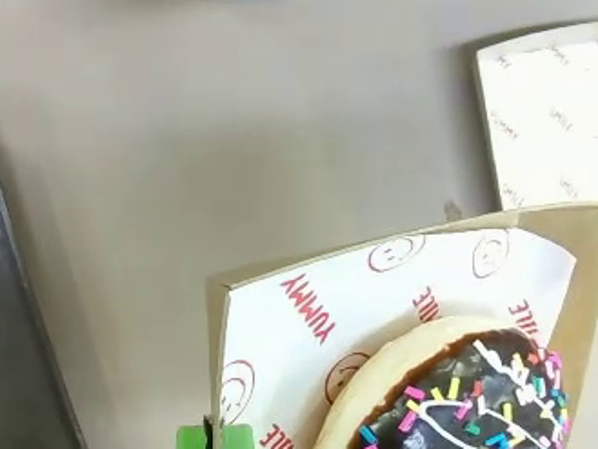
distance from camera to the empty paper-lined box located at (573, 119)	398mm.
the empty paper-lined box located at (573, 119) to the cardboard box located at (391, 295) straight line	301mm.
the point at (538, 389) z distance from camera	168mm.
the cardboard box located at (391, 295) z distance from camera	155mm.
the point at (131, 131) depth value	363mm.
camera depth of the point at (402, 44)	377mm.
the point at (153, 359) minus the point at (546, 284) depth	212mm.
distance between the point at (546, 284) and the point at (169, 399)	280mm.
